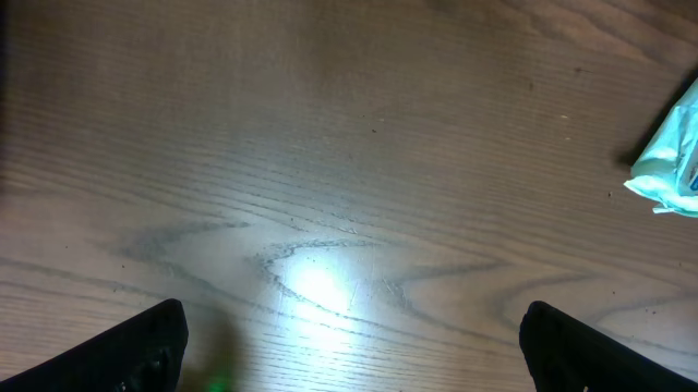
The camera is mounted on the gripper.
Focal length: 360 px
[INFO] the small teal snack packet at pixel (665, 168) left or right of hand: Right.
[INFO] axial distance tip to the small teal snack packet at pixel (665, 168): 0.174 m.
